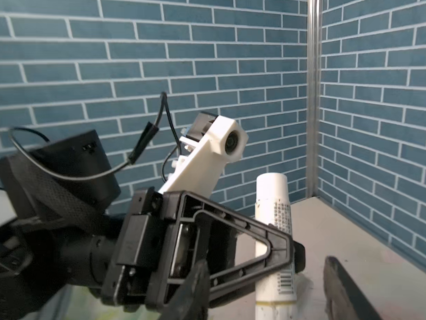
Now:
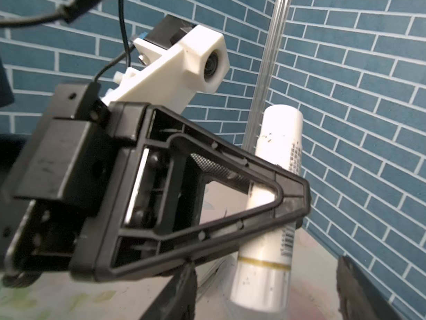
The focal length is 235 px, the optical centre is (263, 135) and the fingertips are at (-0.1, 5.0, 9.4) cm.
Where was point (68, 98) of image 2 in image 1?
[138, 201]
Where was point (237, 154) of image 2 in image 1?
[240, 219]
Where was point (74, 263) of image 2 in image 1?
[147, 300]
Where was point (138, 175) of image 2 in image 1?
[177, 243]
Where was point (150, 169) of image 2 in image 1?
[185, 237]
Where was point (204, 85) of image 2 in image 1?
[228, 158]
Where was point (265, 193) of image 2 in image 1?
[262, 246]
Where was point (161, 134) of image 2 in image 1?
[191, 211]
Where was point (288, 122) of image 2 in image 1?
[269, 186]
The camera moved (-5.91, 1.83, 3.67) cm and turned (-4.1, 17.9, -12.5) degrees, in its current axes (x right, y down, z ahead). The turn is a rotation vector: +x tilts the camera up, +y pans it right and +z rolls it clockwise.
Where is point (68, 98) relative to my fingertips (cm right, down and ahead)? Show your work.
Same point in image 1: (138, 201)
Lens distortion: small
With the camera's turn undone = (138, 201) rotated by (4.1, -17.9, 12.5) degrees = (10, 154)
Shift in x = 10 − 68 = -58 px
Pixels from centre = 10 − 263 = -253 px
Depth = (focal length × move right − pixels from centre × move ahead) ÷ shift = (235 × (-5.91) − (-253) × 3.67) ÷ (-58) = (-1388.85 − (-928.51)) ÷ (-58) = -460.34 ÷ (-58) = 7.9 cm
Right of the camera = (x − centre x) × depth ÷ focal length = (68 − 263) × 7.9 ÷ 235 = -6.6 cm
Down from the camera = (y − centre y) × depth ÷ focal length = (98 − 135) × 7.9 ÷ 235 = -1.2 cm
Offset = (right, down, depth) − fingertips = (-6.6, -1.2, 7.9) − (-0.1, 5.0, 9.4) = (-6.5, -6.2, -1.5) cm
Between the fingers? no
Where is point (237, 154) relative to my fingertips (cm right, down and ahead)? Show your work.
Same point in image 1: (240, 219)
Lens distortion: small
With the camera's turn undone = (240, 219) rotated by (4.1, -17.9, 12.5) degrees = (145, 192)
Shift in x = 145 − 237 = -92 px
Pixels from centre = 145 − 263 = -118 px
Depth = (focal length × move right − pixels from centre × move ahead) ÷ shift = (235 × (-5.91) − (-118) × 3.67) ÷ (-92) = (-1388.85 − (-433.06)) ÷ (-92) = -955.79 ÷ (-92) = 10.4 cm
Right of the camera = (x − centre x) × depth ÷ focal length = (237 − 263) × 10.4 ÷ 235 = -1.2 cm
Down from the camera = (y − centre y) × depth ÷ focal length = (154 − 135) × 10.4 ÷ 235 = 0.8 cm
Offset = (right, down, depth) − fingertips = (-1.2, 0.8, 10.4) − (-0.1, 5.0, 9.4) = (-1.1, -4.2, 1.0) cm
Between the fingers? no
